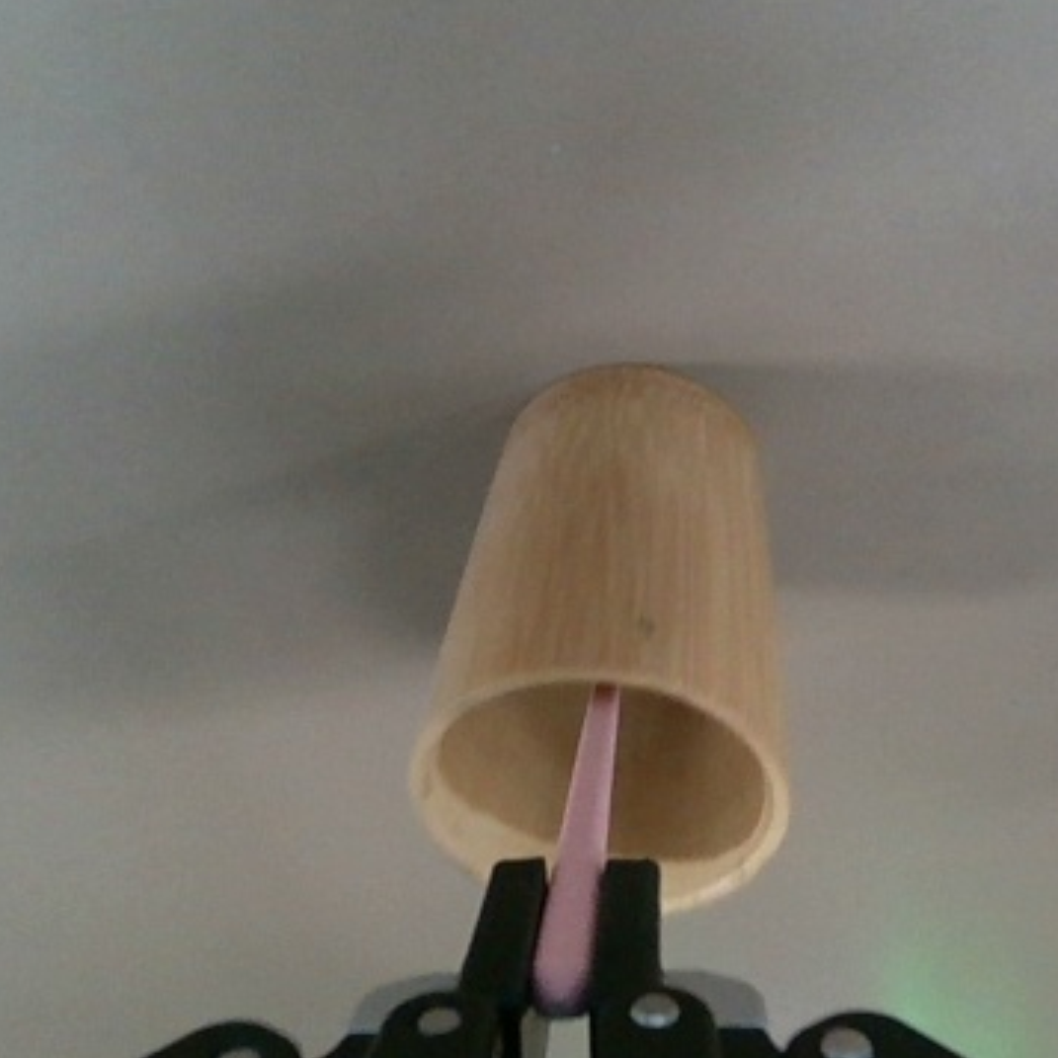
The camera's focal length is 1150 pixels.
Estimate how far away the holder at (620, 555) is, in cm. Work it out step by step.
Real span ≈ 7.9 cm
Opposite edges: (457, 599), (778, 658)
Span in pixels = √((778 − 457)² + (658 − 599)²) = 326 px
Depth = focal length × real span ÷ span in pixels = 1150 × 7.9 ÷ 326 = 27.9 cm
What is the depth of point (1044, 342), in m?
0.322
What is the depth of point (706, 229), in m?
0.307
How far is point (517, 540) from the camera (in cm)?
28.4
